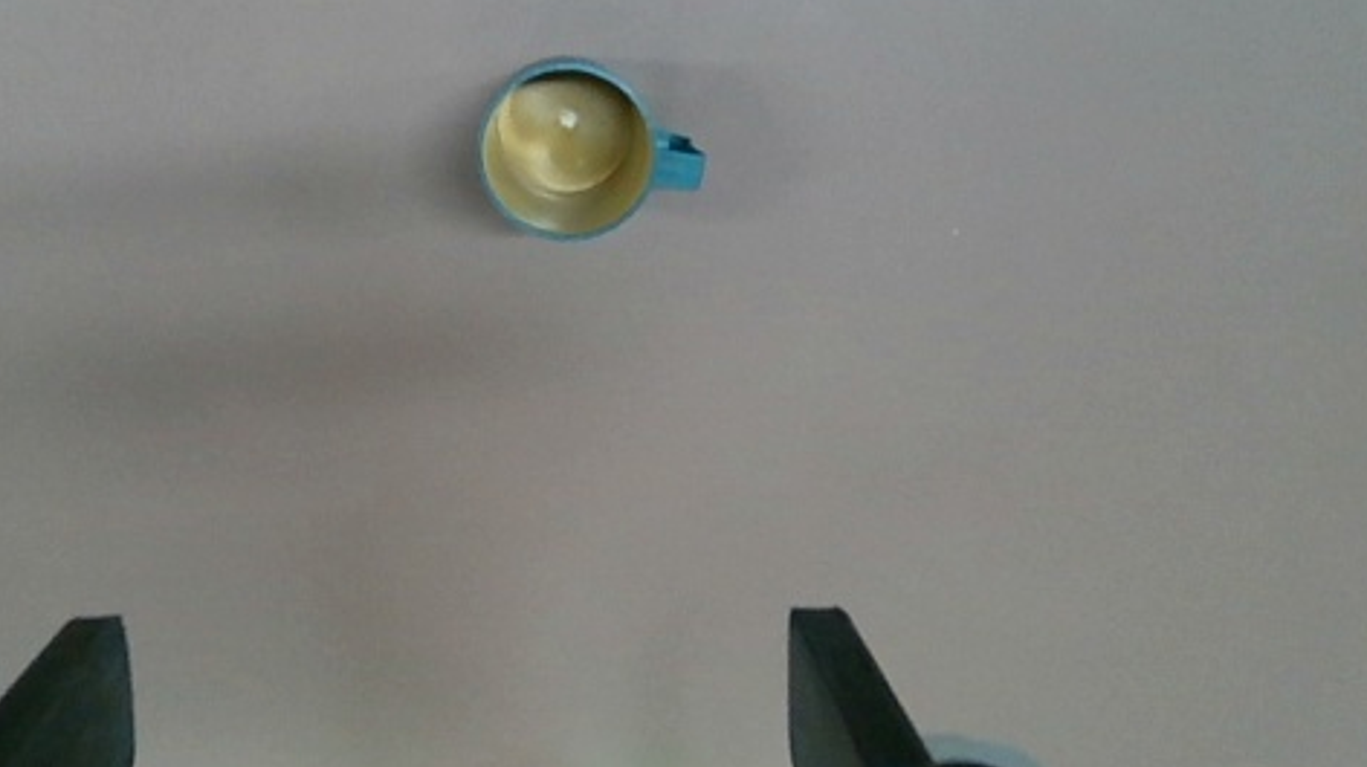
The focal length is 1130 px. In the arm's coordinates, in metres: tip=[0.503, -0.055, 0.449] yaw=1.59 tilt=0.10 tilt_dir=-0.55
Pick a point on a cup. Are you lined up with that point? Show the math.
Cup: pixel (574, 154)
Where the gripper would land: (551, 168)
Gap right in the picture: about 0.013 m
Gap up in the picture: about 0.008 m
Picture right, in the arm's axes = (cos(yaw), sin(yaw)) = (cos(1.59), sin(1.59)) = (-0.019, 1.000)
Picture up, in the arm's axes = (-sin(yaw), cos(yaw)) = (-1.000, -0.019)
Move = gap right * picture right + gap up * picture up = 0.013 * (-0.019, 1.000) + 0.008 * (-1.000, -0.019) = (-0.008, 0.013) m
Target = tip + move = (0.503, -0.055) + (-0.008, 0.013) = (0.495, -0.042) m
Length of the move = sqrt((-0.008)^2 + 0.013^2) = 0.015 m
Lined up (within 0.02 m)? 0.015 < 0.02, so yes
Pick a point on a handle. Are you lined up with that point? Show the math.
Handle: pixel (679, 160)
Where the gripper would land: (551, 168)
Gap right in the picture: about 0.067 m
Gap up in the picture: about 0.006 m
Picture right, in the arm's axes = (cos(yaw), sin(yaw)) = (cos(1.59), sin(1.59)) = (-0.019, 1.000)
Picture up, in the arm's axes = (-sin(yaw), cos(yaw)) = (-1.000, -0.019)
Move = gap right * picture right + gap up * picture up = 0.067 * (-0.019, 1.000) + 0.006 * (-1.000, -0.019) = (-0.007, 0.067) m
Target = tip + move = (0.503, -0.055) + (-0.007, 0.067) = (0.496, 0.012) m
Length of the move = sqrt((-0.007)^2 + 0.067^2) = 0.067 m
Lined up (within 0.02 m)? 0.067 >= 0.02, so no
